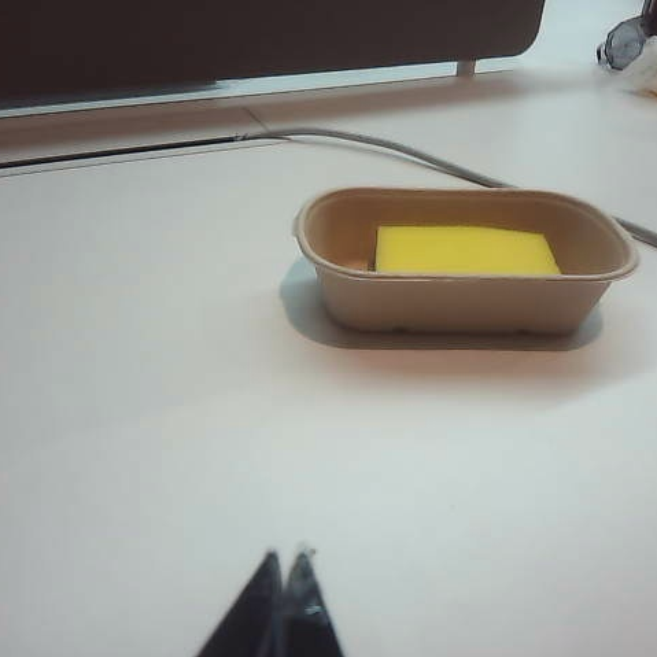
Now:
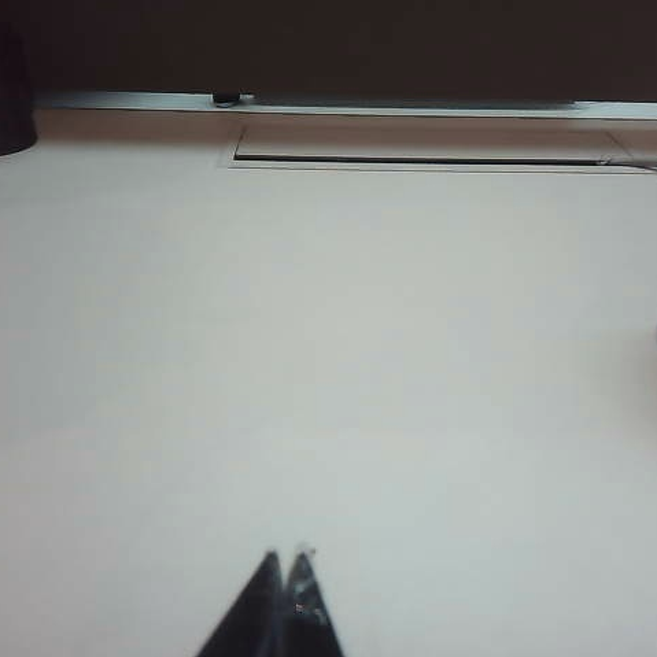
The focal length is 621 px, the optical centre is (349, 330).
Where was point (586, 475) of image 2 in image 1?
[207, 440]
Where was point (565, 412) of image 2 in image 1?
[191, 385]
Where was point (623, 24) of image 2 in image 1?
[231, 2]
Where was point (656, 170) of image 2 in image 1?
[287, 139]
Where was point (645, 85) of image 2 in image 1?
[270, 60]
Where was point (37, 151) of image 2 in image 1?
out of view
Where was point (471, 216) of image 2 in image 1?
[105, 210]
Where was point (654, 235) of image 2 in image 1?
[284, 200]
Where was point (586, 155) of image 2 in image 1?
[223, 133]
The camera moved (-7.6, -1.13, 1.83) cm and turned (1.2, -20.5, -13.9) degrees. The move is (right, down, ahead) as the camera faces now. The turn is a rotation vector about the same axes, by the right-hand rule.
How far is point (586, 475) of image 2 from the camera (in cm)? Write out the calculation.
In image 1: (207, 440)
Lens distortion: small
Corrected for the turn = (207, 440) rotated by (-1.2, 20.5, 13.9) degrees = (406, 441)
Parallax in x = 406 - 586 = -180 px
Pixels from centre = 406 - 349 = 57 px
Depth = (focal length * move right - pixels from centre * move ahead) / parallax = (621 * (-7.6) - 57 * 1.83) / (-180) = (-4719.6 - 104.31) / (-180) = -4823.91 / (-180) = 26.8 cm
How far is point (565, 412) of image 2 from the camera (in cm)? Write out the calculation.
In image 1: (191, 385)
Lens distortion: small
Corrected for the turn = (191, 385) rotated by (-1.2, 20.5, 13.9) degrees = (405, 384)
Parallax in x = 405 - 565 = -160 px
Pixels from centre = 405 - 349 = 56 px
Depth = (focal length * move right - pixels from centre * move ahead) / parallax = (621 * (-7.6) - 56 * 1.83) / (-160) = (-4719.6 - 102.48) / (-160) = -4822.08 / (-160) = 30.1 cm
